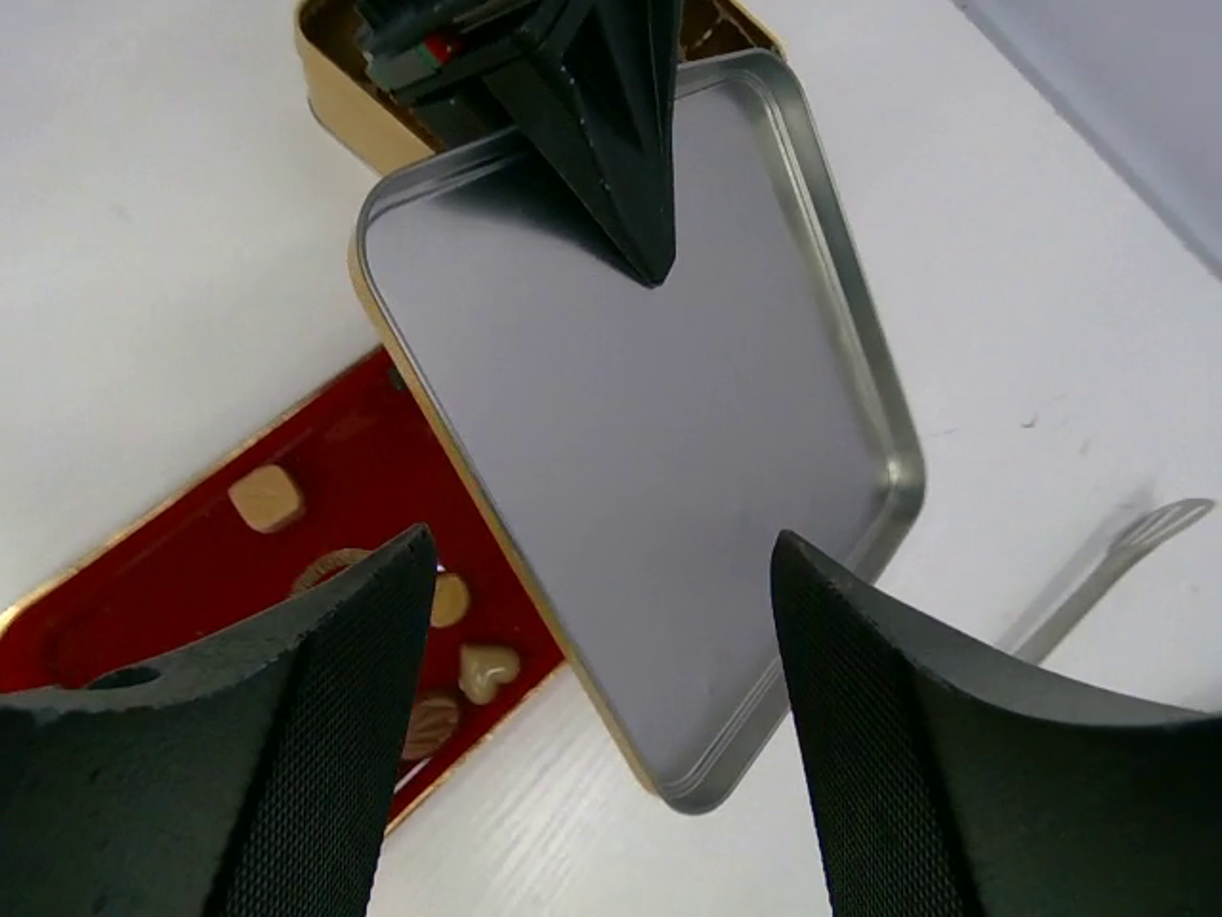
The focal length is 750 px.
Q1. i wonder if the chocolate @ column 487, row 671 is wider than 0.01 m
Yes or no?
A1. Yes.

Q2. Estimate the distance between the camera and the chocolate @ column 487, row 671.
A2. ~0.34 m.

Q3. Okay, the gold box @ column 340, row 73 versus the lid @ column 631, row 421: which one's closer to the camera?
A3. The lid.

